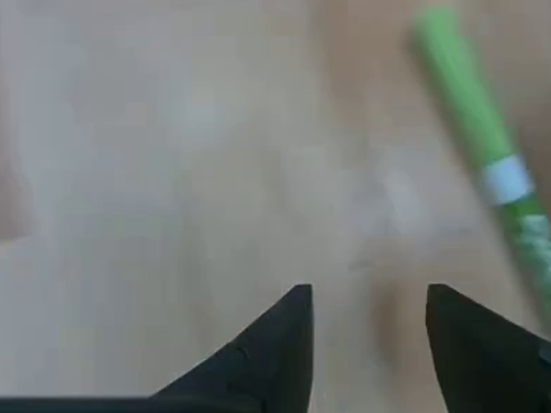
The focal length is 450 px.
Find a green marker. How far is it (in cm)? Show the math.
Pixel: (451, 59)
Edge pixels: (494, 201), (532, 184)
Size in pixels = √((532 - 494)² + (201 - 184)²) = 42 px
True size ≈ 1.2 cm
Distance = focal length × true size / size in pixels = 450 × 1.2 / 42 = 12.9 cm
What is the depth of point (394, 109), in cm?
13.6
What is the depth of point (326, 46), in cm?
13.5
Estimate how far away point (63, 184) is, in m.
0.126
